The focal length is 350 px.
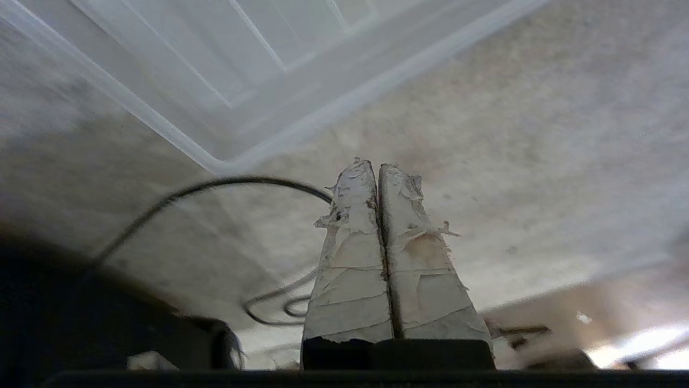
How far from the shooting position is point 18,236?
0.351 m

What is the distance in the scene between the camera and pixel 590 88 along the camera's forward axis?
33.5cm

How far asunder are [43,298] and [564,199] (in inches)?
25.84

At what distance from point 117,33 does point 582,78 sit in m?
0.385

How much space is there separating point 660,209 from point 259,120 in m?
0.685

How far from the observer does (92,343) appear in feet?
1.270

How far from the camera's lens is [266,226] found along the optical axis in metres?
0.429

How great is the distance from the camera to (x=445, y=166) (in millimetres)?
397

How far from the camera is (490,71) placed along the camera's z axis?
30.4cm

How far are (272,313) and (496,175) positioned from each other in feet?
1.525

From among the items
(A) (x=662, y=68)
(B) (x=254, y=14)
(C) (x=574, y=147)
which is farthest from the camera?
(C) (x=574, y=147)

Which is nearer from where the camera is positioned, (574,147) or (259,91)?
(259,91)

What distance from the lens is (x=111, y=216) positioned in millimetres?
360

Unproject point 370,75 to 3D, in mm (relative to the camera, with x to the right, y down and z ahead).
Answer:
(20, -102, 291)

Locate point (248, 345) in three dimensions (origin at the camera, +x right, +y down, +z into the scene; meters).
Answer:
(-0.217, 0.329, 0.771)

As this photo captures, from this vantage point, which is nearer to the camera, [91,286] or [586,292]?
[91,286]

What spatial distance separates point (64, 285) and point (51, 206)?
10.8cm

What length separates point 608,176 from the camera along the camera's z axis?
47.0cm

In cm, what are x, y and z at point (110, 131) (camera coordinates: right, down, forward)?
(-19.3, -5.4, 28.2)

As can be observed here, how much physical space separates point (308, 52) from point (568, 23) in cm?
21.3

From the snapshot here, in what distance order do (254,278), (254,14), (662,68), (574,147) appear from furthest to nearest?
(254,278)
(574,147)
(662,68)
(254,14)

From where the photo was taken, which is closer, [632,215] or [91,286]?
[91,286]

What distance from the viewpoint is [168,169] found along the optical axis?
0.326 m
